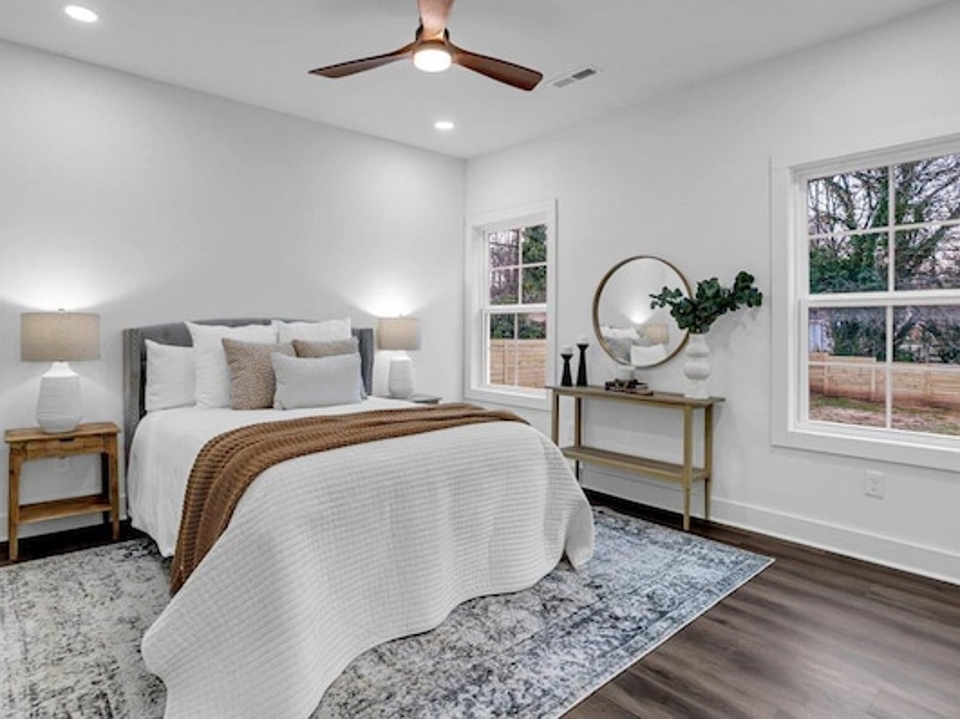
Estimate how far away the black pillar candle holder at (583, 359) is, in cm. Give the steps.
Edge pixels: (582, 338), (581, 386)
Physical span ~ 34.3 cm
Apparent span = sqrt((582 - 581)**2 + (386 - 338)**2) = 48 px
Focal length ~ 610 px
Depth = focal length * physical span / apparent span = 610 * 34.3 / 48 = 435.9 cm
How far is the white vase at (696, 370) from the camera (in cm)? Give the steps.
Edge pixels: (696, 333), (696, 398)
Physical span ~ 39.0 cm
Apparent span = 398 - 333 = 65 px
Depth = focal length * physical span / apparent span = 610 * 39.0 / 65 = 366.0 cm
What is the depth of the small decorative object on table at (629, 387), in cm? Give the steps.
Edge pixels: (604, 385), (653, 392)
Physical span ~ 32.2 cm
Apparent span = sqrt((653 - 604)**2 + (392 - 385)**2) = 49 px
Depth = focal length * physical span / apparent span = 610 * 32.2 / 49 = 400.9 cm
